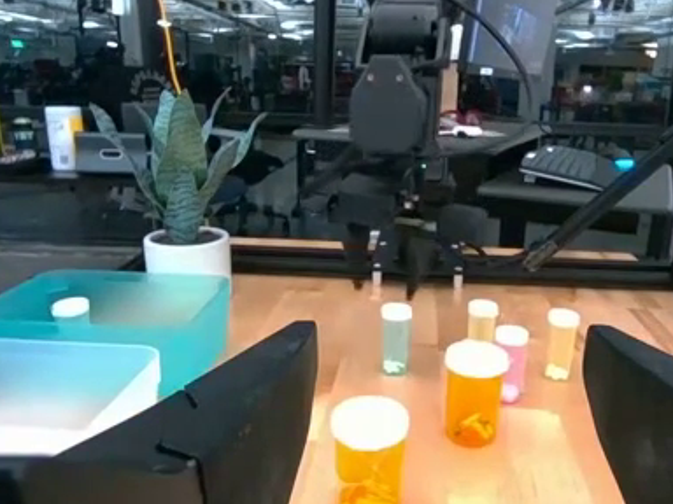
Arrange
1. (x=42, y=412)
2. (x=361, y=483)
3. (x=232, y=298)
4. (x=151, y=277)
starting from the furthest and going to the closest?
1. (x=232, y=298)
2. (x=151, y=277)
3. (x=42, y=412)
4. (x=361, y=483)

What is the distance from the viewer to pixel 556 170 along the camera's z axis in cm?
118.7

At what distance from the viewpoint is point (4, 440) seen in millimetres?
450

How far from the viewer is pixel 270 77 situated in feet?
10.049

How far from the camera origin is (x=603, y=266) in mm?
822

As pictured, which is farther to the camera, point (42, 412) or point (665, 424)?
point (42, 412)

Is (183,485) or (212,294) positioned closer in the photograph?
(183,485)

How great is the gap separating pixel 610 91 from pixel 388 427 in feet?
10.014

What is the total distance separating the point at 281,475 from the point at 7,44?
12.954 feet

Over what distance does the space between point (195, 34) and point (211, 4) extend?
6.87 inches

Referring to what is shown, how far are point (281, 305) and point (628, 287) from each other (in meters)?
0.498

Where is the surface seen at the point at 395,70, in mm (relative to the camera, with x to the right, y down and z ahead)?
(49, -147, 459)

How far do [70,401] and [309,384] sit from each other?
0.418 m

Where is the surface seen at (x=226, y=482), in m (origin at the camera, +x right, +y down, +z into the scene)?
(-0.013, 0.028, 0.070)

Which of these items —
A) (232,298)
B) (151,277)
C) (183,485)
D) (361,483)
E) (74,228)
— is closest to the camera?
(183,485)

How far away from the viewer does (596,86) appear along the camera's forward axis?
2.870m

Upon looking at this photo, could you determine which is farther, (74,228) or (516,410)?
(74,228)

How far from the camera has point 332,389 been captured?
0.516 meters

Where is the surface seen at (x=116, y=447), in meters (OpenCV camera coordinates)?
(-0.024, 0.021, 0.065)

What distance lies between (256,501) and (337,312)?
61.9 cm

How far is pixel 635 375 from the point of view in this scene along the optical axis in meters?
0.080

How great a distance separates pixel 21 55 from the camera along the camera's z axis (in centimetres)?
338.8

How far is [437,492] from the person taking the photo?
38.0 cm
